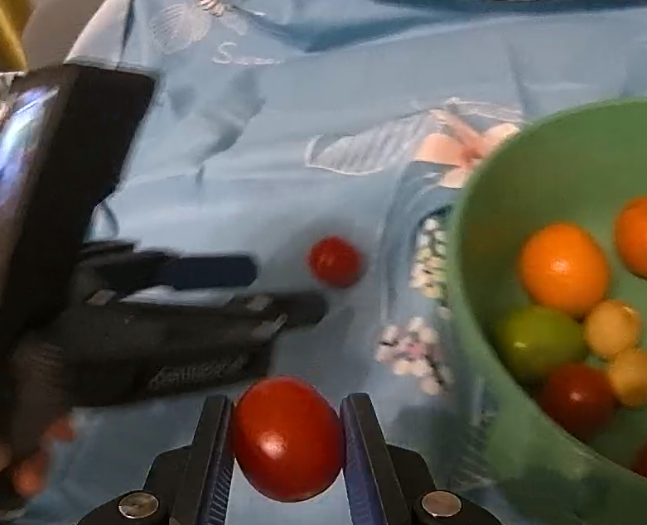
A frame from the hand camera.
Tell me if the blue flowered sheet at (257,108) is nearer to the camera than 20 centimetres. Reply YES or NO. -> NO.
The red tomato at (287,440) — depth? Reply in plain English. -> About 10.4 centimetres.
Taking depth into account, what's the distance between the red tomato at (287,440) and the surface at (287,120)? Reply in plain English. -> Roughly 37.1 centimetres.
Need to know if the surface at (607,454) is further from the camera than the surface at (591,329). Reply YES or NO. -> NO.
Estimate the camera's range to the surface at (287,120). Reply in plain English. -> It's about 43.6 centimetres away.
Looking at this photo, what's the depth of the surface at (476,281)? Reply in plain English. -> Roughly 20.5 centimetres from the viewpoint.
